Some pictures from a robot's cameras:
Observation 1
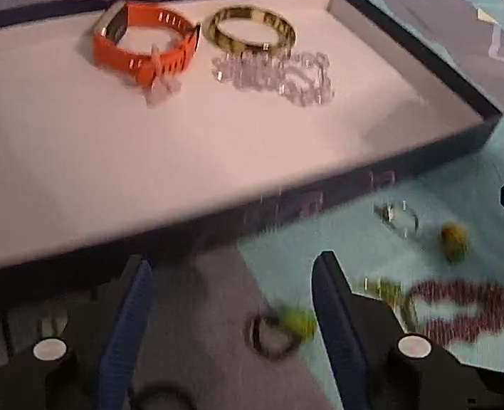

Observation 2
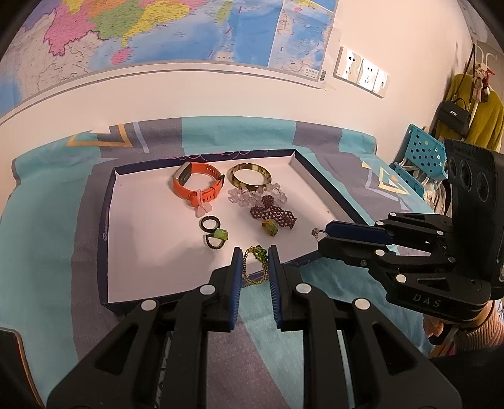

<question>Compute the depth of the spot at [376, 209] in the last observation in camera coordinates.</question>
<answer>30.1 cm</answer>
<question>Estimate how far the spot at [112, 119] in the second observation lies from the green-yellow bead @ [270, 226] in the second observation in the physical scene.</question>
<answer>33.7 cm</answer>
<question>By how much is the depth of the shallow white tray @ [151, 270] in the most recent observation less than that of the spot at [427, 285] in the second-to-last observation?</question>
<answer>3.1 cm</answer>
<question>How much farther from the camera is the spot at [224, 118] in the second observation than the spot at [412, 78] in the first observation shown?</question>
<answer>5.9 cm</answer>
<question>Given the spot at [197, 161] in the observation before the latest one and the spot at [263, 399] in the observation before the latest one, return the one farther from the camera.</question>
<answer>The spot at [197, 161] in the observation before the latest one</answer>
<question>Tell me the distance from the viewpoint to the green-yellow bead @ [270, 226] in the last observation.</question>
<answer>21.5 cm</answer>
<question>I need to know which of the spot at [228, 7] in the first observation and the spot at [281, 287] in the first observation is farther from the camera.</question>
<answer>The spot at [228, 7] in the first observation</answer>
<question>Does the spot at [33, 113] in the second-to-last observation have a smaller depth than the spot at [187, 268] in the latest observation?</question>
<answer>Nope</answer>
